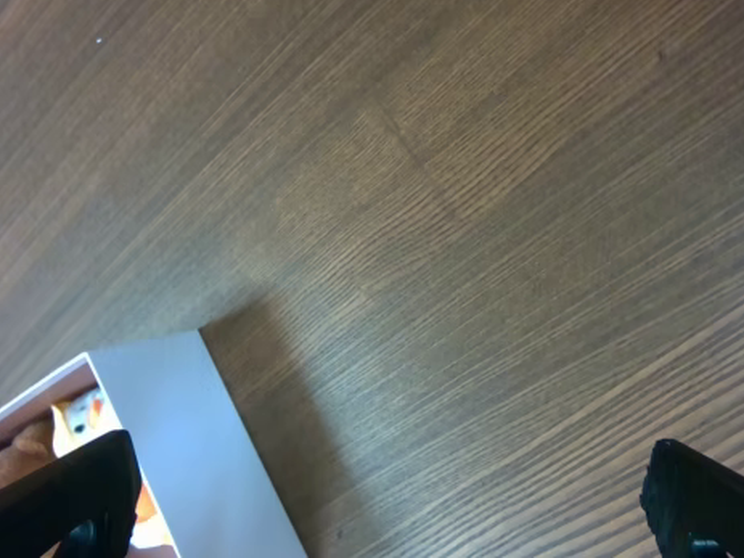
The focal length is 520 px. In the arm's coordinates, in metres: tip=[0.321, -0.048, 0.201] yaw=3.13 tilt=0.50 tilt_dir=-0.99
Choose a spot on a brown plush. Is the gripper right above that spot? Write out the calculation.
Brown plush: pixel (28, 454)
Spot straight below the gripper: (512, 322)
Gap right in the image ~ -0.310 m
Gap up in the image ~ -0.096 m
Image right, in the arm's axes = (cos(yaw), sin(yaw)) = (cos(3.13), sin(3.13)) = (-1.000, 0.012)
Image up, in the arm's axes = (-sin(yaw), cos(yaw)) = (-0.012, -1.000)
Move = gap right * image right + gap up * image up = -0.310 * (-1.000, 0.012) + (-0.096) * (-0.012, -1.000) = (0.311, 0.092) m
Target = tip + move = (0.321, -0.048) + (0.311, 0.092) = (0.632, 0.044) m
Length of the move = sqrt(0.311**2 + 0.092**2) = 0.324 m
Lined up (within 0.02 m)? 0.324 >= 0.02, so no
